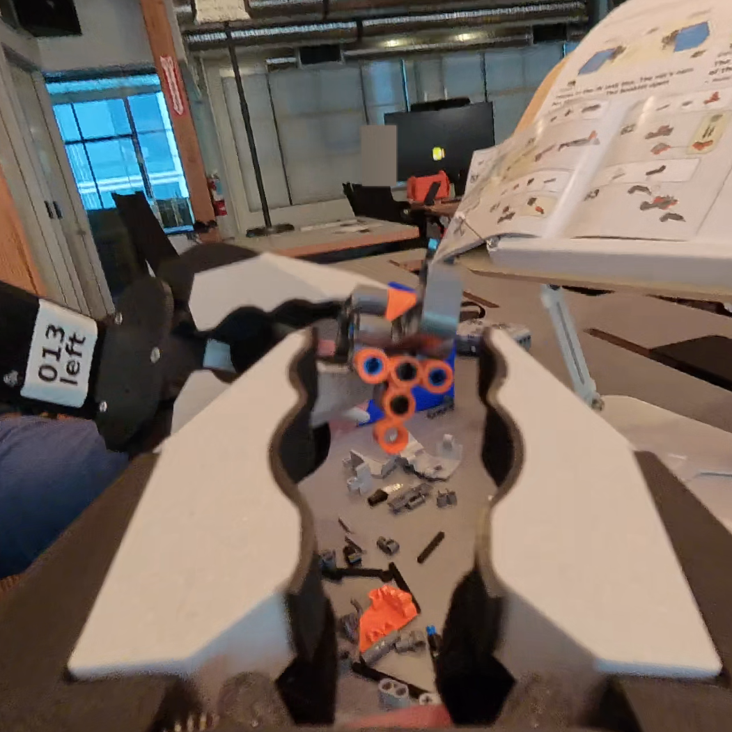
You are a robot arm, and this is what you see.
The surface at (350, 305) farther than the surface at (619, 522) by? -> 0.080 m.
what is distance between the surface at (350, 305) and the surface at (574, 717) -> 0.114 m.
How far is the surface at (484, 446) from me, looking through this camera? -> 0.109 m.
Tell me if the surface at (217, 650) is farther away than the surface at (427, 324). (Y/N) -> N.
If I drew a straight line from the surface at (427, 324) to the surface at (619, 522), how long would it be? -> 0.056 m.
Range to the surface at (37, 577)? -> 0.073 m.
